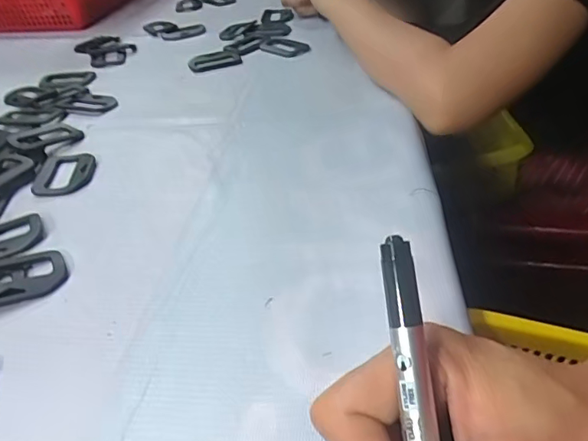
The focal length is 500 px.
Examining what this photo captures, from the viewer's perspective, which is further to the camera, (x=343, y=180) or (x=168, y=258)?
(x=343, y=180)

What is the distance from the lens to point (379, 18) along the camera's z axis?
525 mm

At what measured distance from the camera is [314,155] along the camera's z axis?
40.9 centimetres

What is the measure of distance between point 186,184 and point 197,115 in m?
0.12

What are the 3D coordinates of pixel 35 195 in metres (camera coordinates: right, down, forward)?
(-0.198, -0.019, 0.386)

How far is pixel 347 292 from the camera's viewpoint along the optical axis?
11.20 inches

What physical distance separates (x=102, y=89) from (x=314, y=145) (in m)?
0.27

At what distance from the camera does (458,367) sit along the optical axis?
0.16 m

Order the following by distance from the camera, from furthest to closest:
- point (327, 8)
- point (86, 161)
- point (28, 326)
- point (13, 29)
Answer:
1. point (13, 29)
2. point (327, 8)
3. point (86, 161)
4. point (28, 326)

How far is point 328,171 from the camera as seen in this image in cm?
38.5

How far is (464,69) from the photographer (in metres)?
0.43

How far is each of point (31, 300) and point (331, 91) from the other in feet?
1.05

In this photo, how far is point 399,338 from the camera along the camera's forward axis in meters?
0.15

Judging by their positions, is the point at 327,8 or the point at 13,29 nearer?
the point at 327,8

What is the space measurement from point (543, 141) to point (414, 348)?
64.6 cm

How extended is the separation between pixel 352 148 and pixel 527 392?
283 millimetres

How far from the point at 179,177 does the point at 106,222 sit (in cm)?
6.9

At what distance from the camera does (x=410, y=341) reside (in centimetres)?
14.9

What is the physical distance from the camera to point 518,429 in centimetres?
14.2

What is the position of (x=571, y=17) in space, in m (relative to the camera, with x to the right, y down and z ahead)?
(0.255, -0.187, 0.463)

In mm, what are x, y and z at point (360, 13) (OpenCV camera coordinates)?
(71, -221, 538)

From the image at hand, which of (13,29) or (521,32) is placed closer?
(521,32)

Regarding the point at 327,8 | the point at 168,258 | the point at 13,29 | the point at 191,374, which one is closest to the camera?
the point at 191,374
